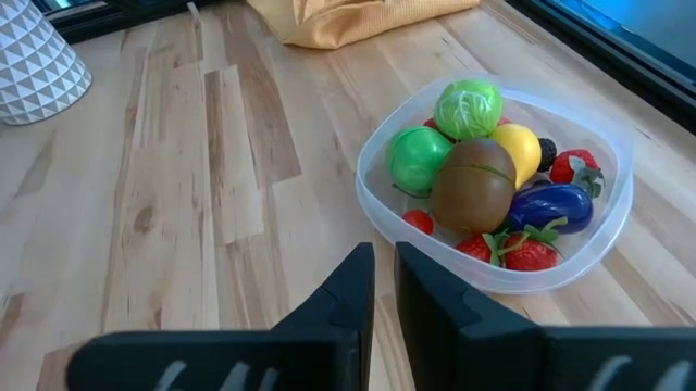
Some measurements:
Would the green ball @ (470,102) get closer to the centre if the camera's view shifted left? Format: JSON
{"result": "no"}
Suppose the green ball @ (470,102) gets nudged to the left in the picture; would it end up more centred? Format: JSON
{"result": "yes"}
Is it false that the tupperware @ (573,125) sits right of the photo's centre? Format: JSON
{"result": "no"}
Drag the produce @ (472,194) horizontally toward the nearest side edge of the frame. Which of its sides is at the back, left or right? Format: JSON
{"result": "left"}
